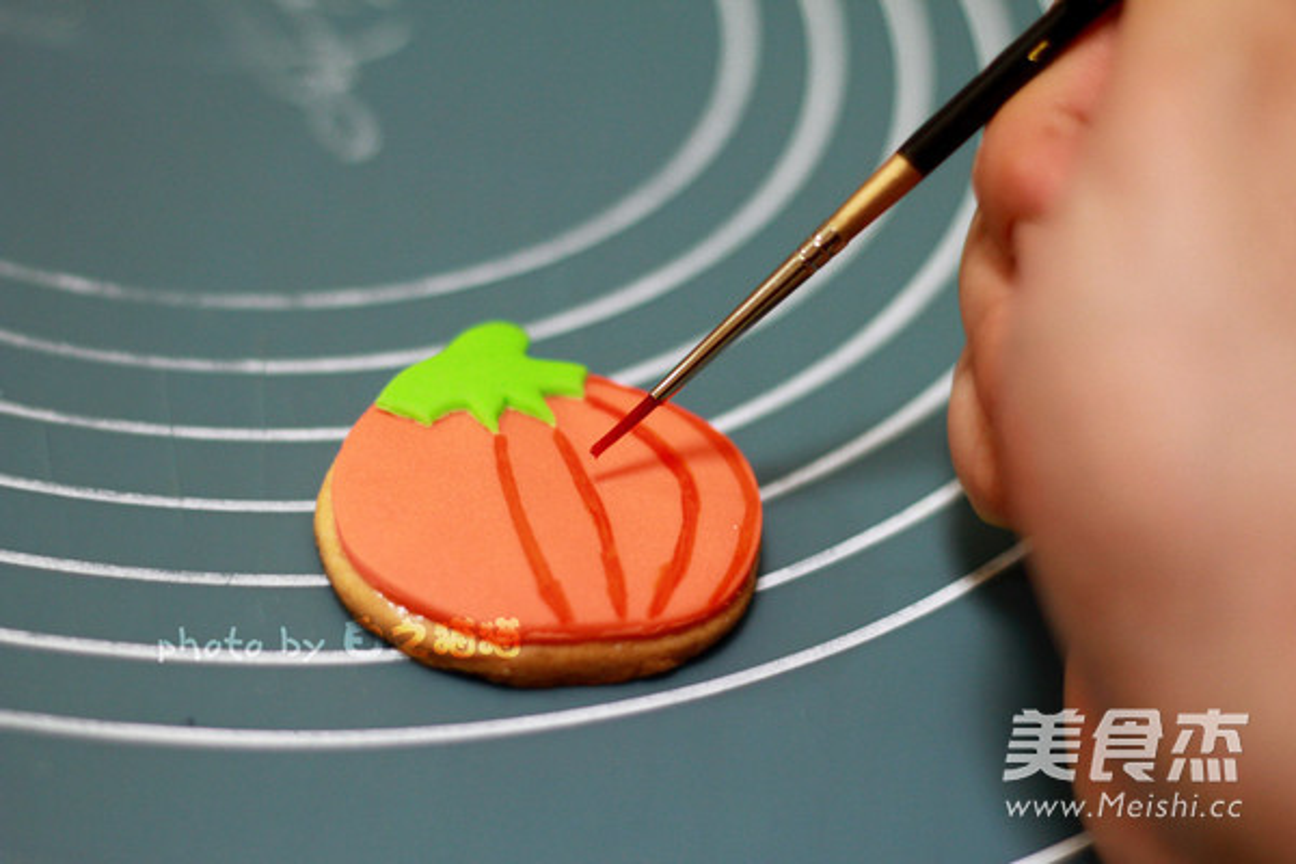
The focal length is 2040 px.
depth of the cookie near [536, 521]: 11.3 inches
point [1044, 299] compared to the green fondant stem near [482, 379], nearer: point [1044, 299]
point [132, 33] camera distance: 15.0 inches
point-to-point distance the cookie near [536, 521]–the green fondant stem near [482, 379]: 1.2 inches
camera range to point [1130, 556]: 8.7 inches
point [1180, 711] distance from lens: 8.6 inches
